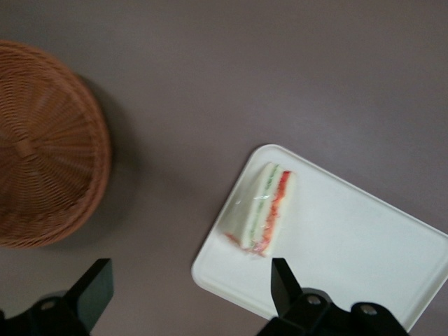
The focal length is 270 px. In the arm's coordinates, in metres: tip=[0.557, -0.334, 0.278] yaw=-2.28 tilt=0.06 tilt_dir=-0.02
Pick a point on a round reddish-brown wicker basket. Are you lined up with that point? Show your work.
Round reddish-brown wicker basket: at (54, 145)
Going straight down, the gripper lands at: (223, 183)
Offset right in the picture: about -0.264 m
Offset up in the picture: about 0.065 m
Picture right, in the arm's axes = (cos(yaw), sin(yaw)) = (cos(-2.28), sin(-2.28)) = (-0.651, -0.759)
Picture up, in the arm's axes = (-sin(yaw), cos(yaw)) = (0.759, -0.651)
Move = offset right * picture right + offset up * picture up = -0.264 * (-0.651, -0.759) + 0.065 * (0.759, -0.651) = (0.221, 0.158) m
New position = tip + move = (0.557, -0.334) + (0.221, 0.158) = (0.778, -0.176) m
Distance to move = sqrt(0.221^2 + 0.158^2) = 0.272 m
Lined up (within 0.02 m)? 0.272 >= 0.02, so no
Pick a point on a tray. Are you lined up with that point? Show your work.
Tray: at (348, 245)
Going straight down, the gripper lands at: (223, 183)
Offset right in the picture: about 0.202 m
Offset up in the picture: about -0.103 m
Picture right, in the arm's axes = (cos(yaw), sin(yaw)) = (cos(-2.28), sin(-2.28)) = (-0.651, -0.759)
Picture up, in the arm's axes = (-sin(yaw), cos(yaw)) = (0.759, -0.651)
Move = offset right * picture right + offset up * picture up = 0.202 * (-0.651, -0.759) + (-0.103) * (0.759, -0.651) = (-0.210, -0.086) m
New position = tip + move = (0.557, -0.334) + (-0.210, -0.086) = (0.347, -0.420) m
Distance to move = sqrt((-0.210)^2 + (-0.086)^2) = 0.227 m
Lined up (within 0.02 m)? 0.227 >= 0.02, so no
